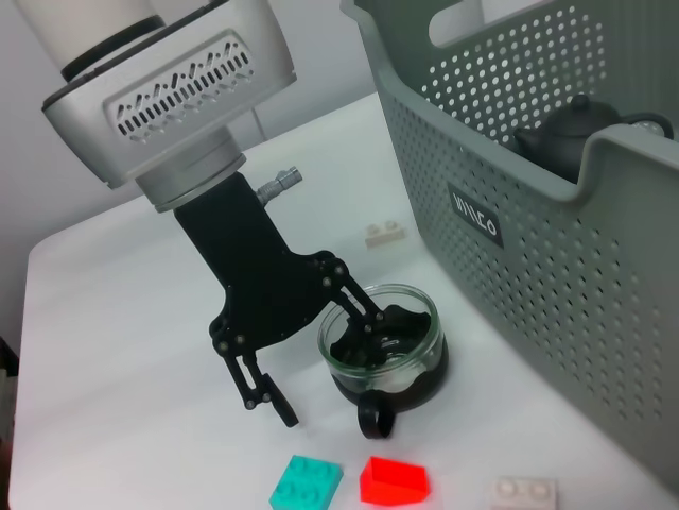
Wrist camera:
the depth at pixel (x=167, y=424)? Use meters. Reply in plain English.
Measured from the camera, pixel (x=167, y=424) is 0.447 m away.

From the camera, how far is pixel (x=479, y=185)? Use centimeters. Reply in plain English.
Pixel (x=479, y=185) has a depth from the camera of 33.0 cm.

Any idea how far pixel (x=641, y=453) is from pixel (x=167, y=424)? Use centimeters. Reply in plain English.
The real-world distance between pixel (x=641, y=453) and pixel (x=167, y=424) is approximately 29.9 cm.

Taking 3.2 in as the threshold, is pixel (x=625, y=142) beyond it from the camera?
yes

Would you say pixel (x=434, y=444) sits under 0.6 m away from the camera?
yes

